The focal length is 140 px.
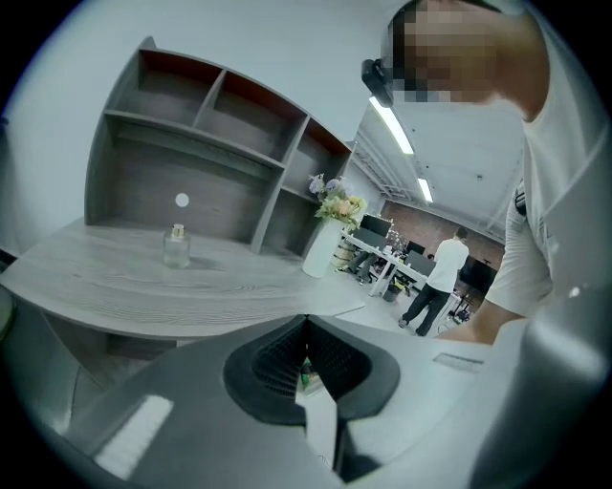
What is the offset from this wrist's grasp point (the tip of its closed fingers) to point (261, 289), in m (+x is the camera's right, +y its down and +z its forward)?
(-0.123, 0.065, 0.249)

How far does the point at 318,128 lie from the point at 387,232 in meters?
2.355

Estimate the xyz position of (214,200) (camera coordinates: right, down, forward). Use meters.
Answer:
(-0.341, -0.167, 0.477)

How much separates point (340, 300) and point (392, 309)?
7.822ft

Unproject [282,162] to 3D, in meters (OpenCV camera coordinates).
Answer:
(-0.083, -0.292, 0.472)

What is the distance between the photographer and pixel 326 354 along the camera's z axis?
79 millimetres

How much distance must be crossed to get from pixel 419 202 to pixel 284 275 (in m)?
5.309

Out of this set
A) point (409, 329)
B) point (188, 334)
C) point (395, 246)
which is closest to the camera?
point (188, 334)

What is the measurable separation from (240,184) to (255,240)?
0.224 metres

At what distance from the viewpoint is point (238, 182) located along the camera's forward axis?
0.497 m

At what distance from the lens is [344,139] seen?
2.144 ft

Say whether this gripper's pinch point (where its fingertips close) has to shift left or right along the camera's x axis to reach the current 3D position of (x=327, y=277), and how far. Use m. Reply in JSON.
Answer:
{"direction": "right", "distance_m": 0.083}

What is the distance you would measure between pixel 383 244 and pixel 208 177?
2.541m

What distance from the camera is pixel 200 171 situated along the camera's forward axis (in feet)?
1.337

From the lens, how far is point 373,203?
15.633ft

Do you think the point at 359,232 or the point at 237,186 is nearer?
the point at 237,186

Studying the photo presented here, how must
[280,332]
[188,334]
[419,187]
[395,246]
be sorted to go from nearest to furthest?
[280,332] < [188,334] < [395,246] < [419,187]

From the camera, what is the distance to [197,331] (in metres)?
0.182

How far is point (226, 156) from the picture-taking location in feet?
1.399

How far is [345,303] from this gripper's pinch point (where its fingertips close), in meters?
0.387

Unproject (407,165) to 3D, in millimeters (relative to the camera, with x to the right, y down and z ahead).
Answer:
(2367, -1835, 2699)

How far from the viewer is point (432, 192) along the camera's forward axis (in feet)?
10.373

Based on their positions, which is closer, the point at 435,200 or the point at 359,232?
the point at 359,232

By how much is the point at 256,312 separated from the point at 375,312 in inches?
85.32

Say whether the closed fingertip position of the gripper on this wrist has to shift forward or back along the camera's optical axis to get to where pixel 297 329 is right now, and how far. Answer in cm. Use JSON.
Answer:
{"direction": "back", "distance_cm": 1.9}

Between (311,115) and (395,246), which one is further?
(395,246)

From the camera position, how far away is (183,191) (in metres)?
0.403
